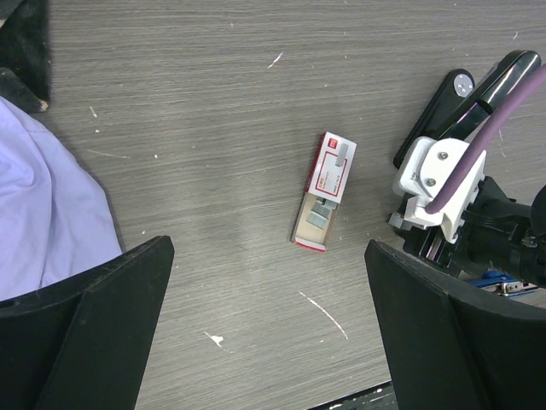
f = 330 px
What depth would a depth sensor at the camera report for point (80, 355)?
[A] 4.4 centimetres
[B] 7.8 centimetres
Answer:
B
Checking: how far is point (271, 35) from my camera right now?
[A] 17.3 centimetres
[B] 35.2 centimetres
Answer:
B
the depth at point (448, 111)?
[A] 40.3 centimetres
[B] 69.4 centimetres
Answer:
A
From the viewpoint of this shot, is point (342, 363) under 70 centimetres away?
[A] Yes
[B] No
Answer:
A
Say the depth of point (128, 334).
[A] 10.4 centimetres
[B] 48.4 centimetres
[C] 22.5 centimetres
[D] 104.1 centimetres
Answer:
A
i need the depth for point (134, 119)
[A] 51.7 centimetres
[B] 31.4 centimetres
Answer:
B
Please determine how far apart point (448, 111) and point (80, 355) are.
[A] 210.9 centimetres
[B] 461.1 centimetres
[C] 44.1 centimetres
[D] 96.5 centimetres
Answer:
C
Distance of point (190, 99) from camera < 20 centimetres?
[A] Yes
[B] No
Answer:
B
